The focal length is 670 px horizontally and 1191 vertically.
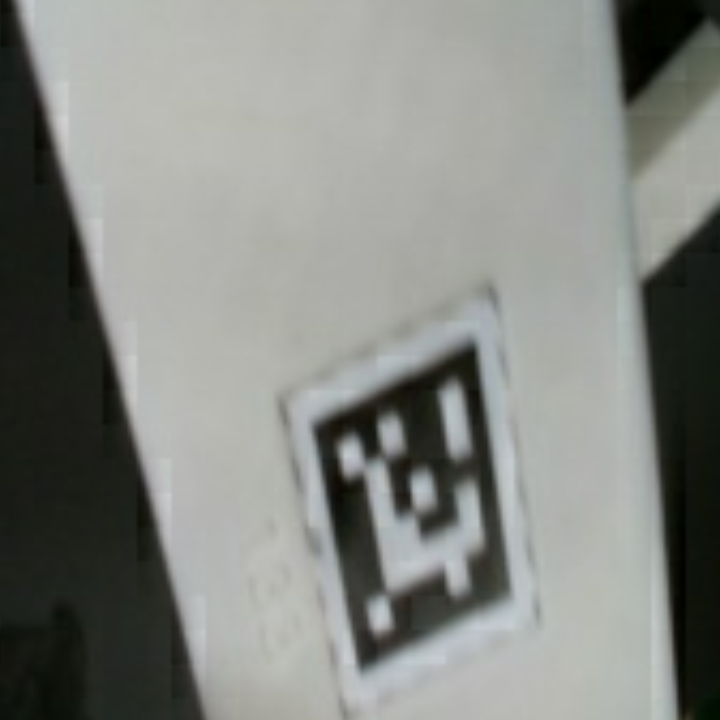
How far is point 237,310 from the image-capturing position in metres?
0.074

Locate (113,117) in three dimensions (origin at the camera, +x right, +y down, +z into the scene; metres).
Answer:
(-0.025, -0.014, 0.070)

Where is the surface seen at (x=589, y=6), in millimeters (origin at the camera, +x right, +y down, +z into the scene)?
(24, -21, 70)

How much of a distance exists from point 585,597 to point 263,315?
4.4 centimetres

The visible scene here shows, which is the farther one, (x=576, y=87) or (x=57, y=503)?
(x=57, y=503)

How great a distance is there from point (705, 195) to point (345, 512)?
0.191 metres

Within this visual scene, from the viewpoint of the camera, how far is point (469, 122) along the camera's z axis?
72mm

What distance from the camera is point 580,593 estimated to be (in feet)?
0.273

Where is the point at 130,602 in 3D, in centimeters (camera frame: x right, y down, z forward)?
(-10.1, 6.0, 30.5)

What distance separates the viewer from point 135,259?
73 millimetres

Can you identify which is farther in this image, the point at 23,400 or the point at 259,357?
the point at 23,400

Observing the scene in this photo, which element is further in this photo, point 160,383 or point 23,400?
point 23,400

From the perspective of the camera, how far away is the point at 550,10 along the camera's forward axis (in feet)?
0.228

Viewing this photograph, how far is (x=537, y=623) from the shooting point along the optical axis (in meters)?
0.084

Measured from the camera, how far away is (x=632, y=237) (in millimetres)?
76

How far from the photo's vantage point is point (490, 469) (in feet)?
0.261

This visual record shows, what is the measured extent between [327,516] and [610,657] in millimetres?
37

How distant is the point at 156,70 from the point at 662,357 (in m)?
0.251

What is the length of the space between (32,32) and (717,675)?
0.337 m

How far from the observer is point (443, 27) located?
0.228ft

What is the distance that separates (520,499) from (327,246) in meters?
0.029
